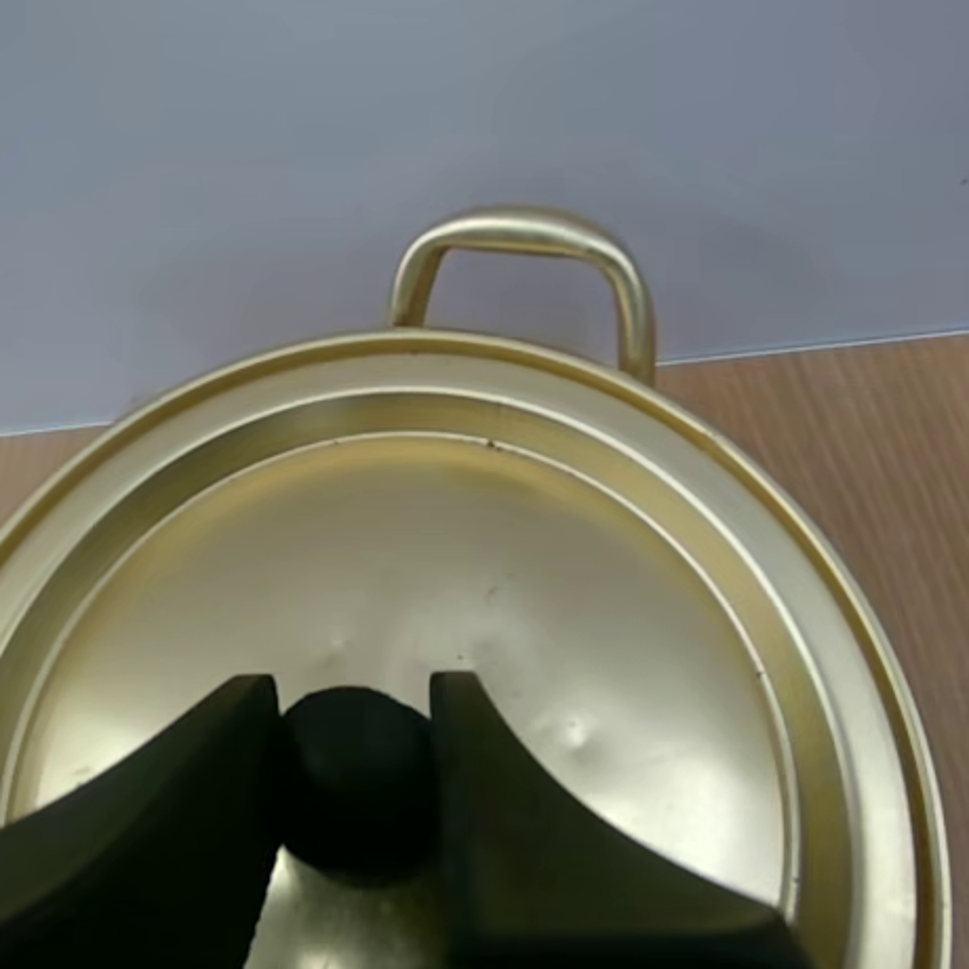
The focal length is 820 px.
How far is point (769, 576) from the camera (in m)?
0.13
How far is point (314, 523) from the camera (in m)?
0.15
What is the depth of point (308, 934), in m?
0.12
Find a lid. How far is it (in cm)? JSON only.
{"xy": [390, 506], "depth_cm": 15.2}
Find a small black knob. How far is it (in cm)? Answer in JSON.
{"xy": [357, 799], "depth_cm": 11.0}
